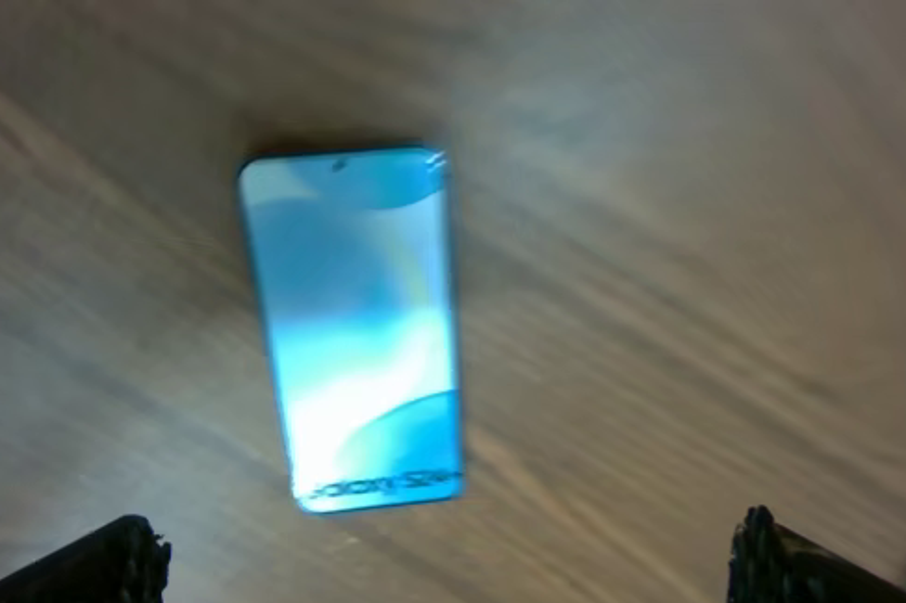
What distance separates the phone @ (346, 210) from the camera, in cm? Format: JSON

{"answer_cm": 22.3}

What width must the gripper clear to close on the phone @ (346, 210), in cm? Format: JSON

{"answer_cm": 7.4}

